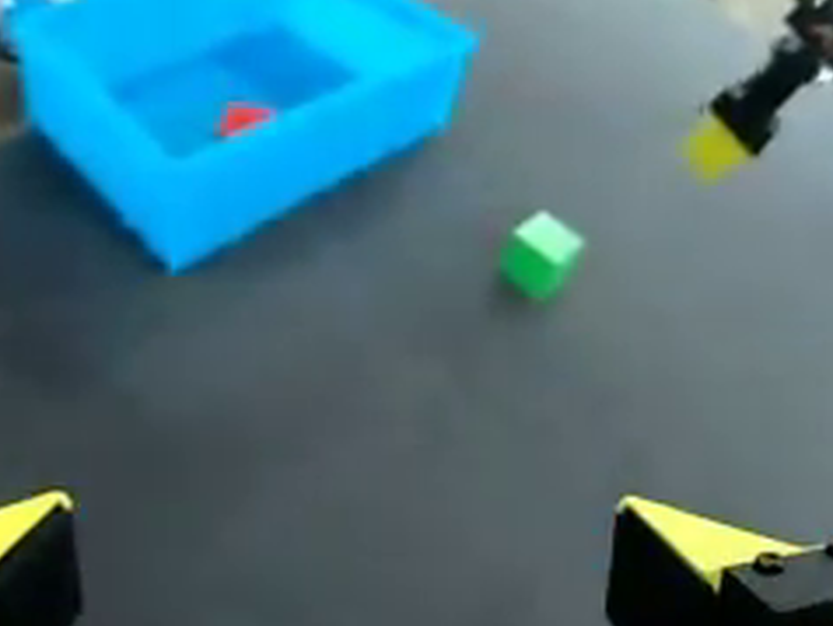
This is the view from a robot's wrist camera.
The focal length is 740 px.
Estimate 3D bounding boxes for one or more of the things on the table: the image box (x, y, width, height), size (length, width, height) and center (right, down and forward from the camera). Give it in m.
- green cube: [500, 213, 84, 88], [0.036, 0.033, 0.027], [0.068, -0.027, 0.398] m

